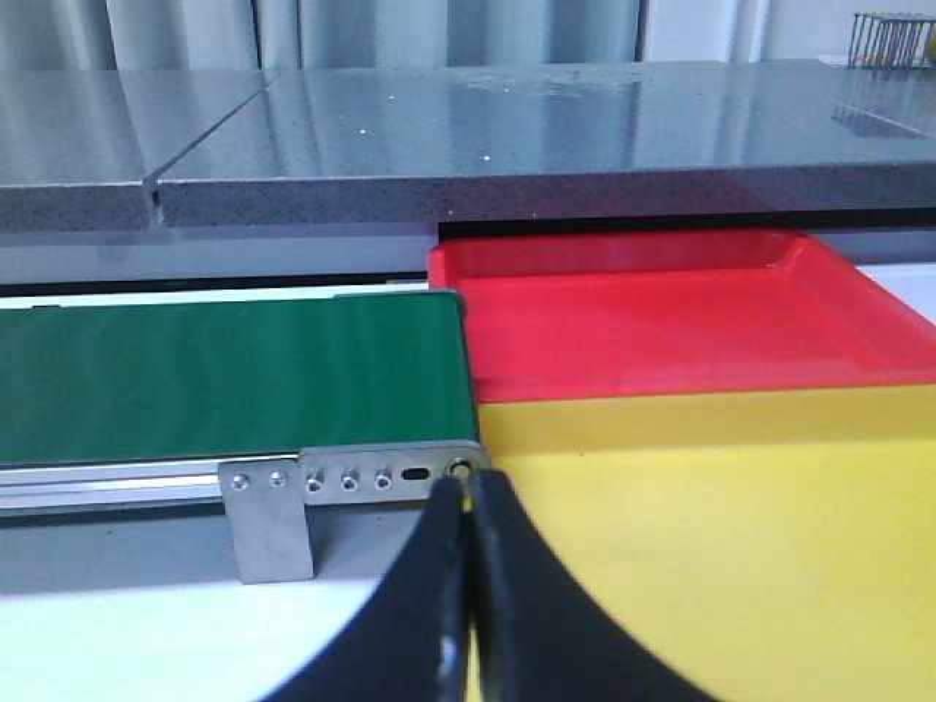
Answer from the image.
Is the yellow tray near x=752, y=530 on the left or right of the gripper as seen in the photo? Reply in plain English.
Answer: To bring the tool in line with the yellow tray, nudge it right.
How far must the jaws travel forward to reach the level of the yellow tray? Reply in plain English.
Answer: Ignoring sideways offset, the yellow tray is ahead of the fingertips along the gripper's axis by 19.9 cm.
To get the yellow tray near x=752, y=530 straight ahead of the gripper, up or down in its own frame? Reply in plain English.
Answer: In the end effector's frame, the vertical direction toward the yellow tray near x=752, y=530 is down.
